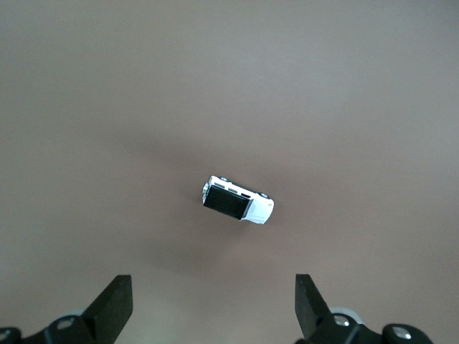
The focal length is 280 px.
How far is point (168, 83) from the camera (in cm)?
48.1
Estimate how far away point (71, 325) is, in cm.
10.3
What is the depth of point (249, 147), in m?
0.503
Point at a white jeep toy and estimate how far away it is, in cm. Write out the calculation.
Position in the image: (224, 196)
Endpoints: (203, 187), (271, 214)
Span in the image = sqrt((271 - 203)^2 + (214 - 187)^2) = 73 px
True span: about 13.1 cm
Depth = focal length * true span / span in the image = 280 * 13.1 / 73 = 50.2 cm
